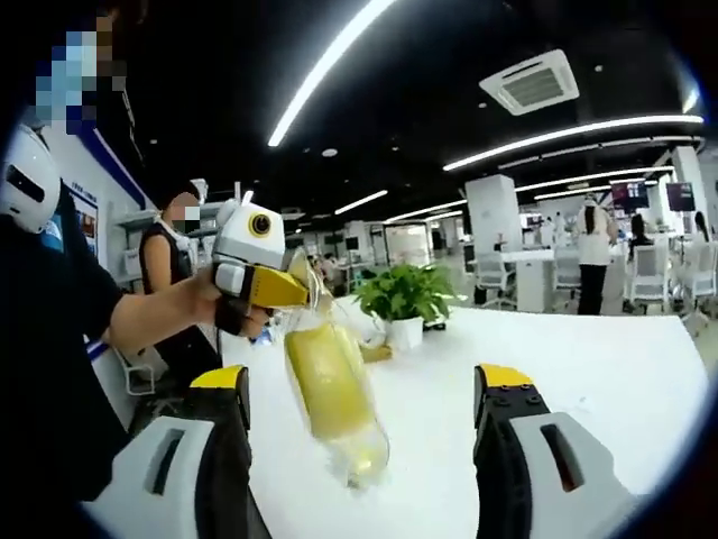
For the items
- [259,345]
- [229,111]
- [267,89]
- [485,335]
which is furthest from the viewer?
[229,111]

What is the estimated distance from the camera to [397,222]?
5631mm

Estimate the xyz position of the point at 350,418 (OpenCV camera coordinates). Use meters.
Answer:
(-0.006, 0.084, 0.111)

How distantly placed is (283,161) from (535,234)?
5336 millimetres

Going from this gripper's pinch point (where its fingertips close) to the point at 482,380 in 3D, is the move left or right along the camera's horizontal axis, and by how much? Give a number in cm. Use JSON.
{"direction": "right", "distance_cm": 4.4}

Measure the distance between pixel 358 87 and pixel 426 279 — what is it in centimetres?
221.2

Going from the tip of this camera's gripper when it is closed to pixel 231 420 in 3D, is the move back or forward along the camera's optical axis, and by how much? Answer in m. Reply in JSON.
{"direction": "back", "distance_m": 0.066}

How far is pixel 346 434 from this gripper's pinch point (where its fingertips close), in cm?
4.8

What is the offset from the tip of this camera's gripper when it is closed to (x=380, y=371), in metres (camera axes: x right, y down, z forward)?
(0.053, 0.281, 0.577)

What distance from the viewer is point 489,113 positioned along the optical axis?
232.3 cm

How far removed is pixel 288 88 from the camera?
1747mm

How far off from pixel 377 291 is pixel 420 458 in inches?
22.20

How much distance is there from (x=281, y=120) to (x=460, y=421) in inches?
106.05

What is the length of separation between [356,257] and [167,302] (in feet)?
18.30

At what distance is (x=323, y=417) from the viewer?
0.363 feet

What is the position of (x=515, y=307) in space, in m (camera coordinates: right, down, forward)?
(2.167, 0.580, 2.783)

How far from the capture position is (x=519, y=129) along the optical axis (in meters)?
2.58

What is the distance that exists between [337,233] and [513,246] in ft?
13.85

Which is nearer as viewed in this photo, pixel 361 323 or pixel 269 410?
pixel 269 410

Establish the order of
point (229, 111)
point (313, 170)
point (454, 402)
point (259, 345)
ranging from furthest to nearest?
point (313, 170) > point (229, 111) > point (259, 345) > point (454, 402)

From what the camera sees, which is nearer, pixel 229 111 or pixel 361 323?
pixel 361 323

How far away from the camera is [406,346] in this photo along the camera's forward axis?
0.81 metres

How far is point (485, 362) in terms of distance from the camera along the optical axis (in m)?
0.61

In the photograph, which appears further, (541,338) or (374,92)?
(374,92)

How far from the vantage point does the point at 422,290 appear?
0.78 m

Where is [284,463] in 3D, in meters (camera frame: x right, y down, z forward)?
(-0.152, 0.394, 0.333)

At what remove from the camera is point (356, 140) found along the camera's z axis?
309.0cm
